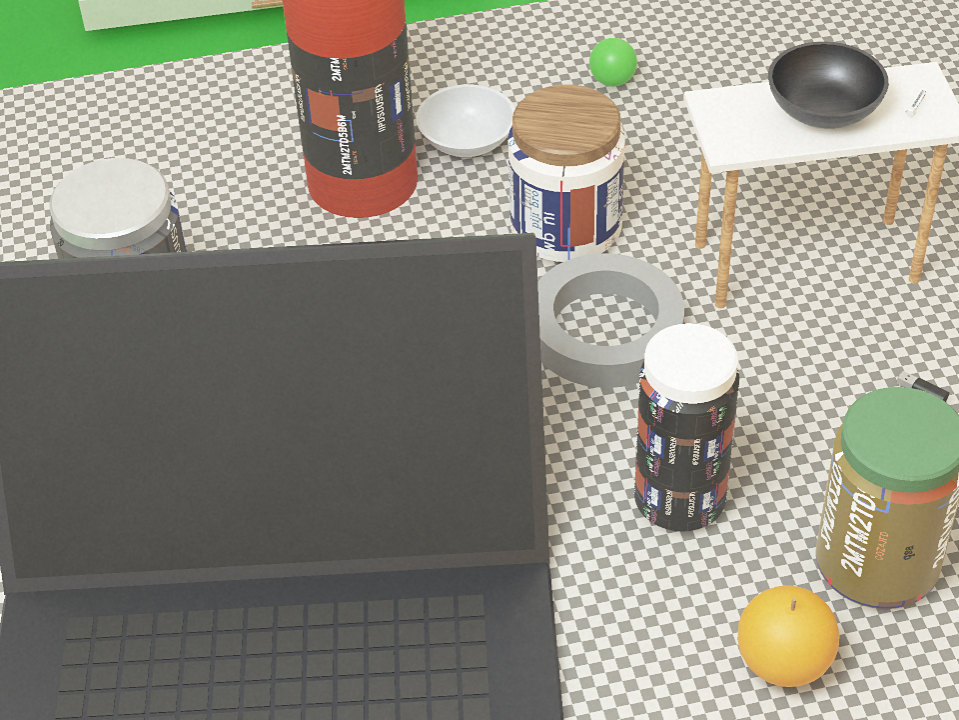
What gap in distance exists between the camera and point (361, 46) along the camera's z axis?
50.58 inches

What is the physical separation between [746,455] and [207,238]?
0.455 metres

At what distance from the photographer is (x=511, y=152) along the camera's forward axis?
1.312 meters

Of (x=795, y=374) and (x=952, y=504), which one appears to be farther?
(x=795, y=374)

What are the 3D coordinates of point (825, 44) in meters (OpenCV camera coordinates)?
(0.242, -0.220, 1.256)

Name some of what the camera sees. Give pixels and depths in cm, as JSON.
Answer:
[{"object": "jar", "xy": [685, 426], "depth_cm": 110.2}]

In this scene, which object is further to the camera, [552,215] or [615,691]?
[552,215]

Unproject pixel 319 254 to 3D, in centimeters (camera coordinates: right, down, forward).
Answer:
(-9.8, -6.4, 109.7)

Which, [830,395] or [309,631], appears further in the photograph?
[830,395]

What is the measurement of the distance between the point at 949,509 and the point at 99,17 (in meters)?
2.233

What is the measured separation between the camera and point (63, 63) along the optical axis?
2.990 m

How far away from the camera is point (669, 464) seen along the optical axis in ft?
3.715

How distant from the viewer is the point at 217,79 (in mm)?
1527

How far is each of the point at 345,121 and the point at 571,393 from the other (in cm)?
26.6

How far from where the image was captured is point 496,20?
1571 millimetres

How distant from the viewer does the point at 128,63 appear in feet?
9.791

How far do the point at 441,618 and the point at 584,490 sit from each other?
5.74 inches

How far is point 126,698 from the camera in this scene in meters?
1.097
